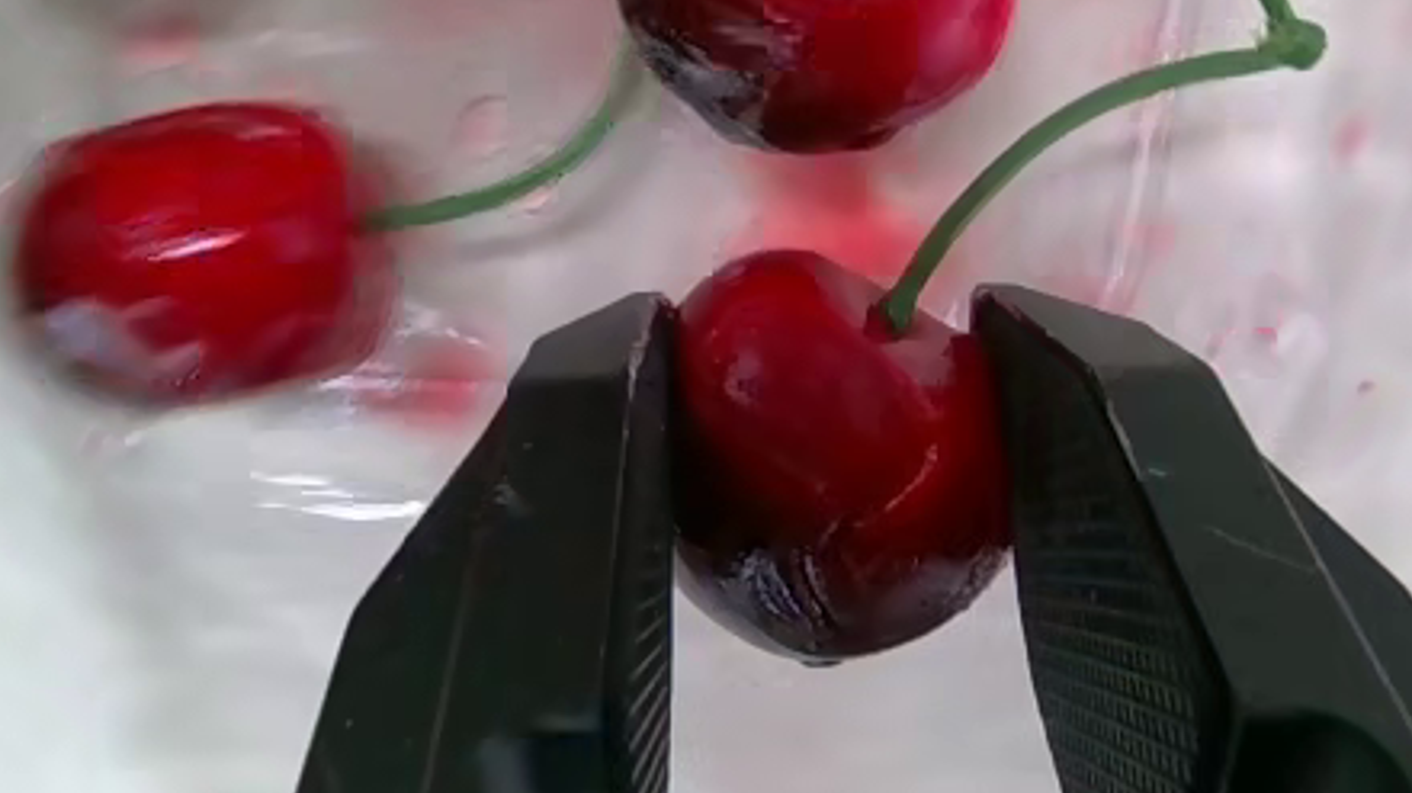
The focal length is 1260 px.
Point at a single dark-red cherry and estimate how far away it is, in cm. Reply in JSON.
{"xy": [839, 467], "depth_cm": 8.6}
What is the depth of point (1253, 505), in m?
0.068
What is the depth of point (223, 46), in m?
0.114
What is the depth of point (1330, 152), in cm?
12.5
